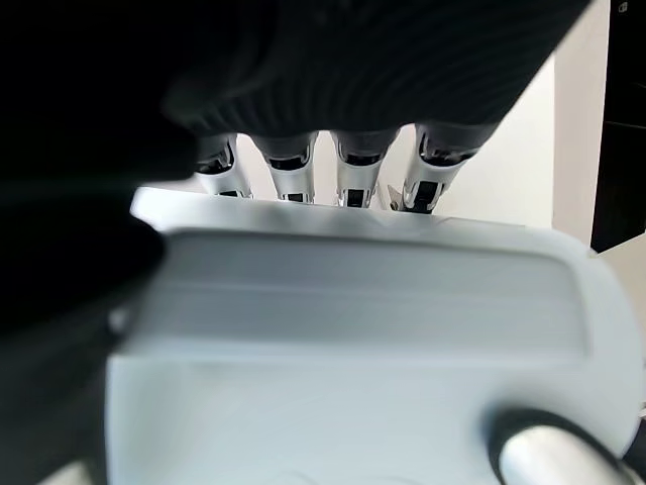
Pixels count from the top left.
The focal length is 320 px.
The spot at pixel (536, 246) sits 8.0 cm from the camera.
The spot at pixel (583, 293) sits 7.9 cm from the camera.
The spot at pixel (338, 405) sits 8.5 cm from the camera.
The spot at pixel (298, 311) sits 8.3 cm from the camera.
